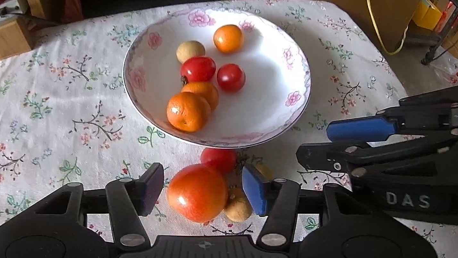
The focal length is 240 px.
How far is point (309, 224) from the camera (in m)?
0.17
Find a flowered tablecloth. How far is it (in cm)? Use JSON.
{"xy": [45, 103], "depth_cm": 22.1}
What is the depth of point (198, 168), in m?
0.16
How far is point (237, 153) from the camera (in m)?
0.21
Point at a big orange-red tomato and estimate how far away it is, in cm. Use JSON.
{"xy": [197, 192], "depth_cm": 14.9}
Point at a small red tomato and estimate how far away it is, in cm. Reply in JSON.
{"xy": [219, 159], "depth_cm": 18.3}
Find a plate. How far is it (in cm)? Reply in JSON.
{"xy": [269, 122], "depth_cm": 20.5}
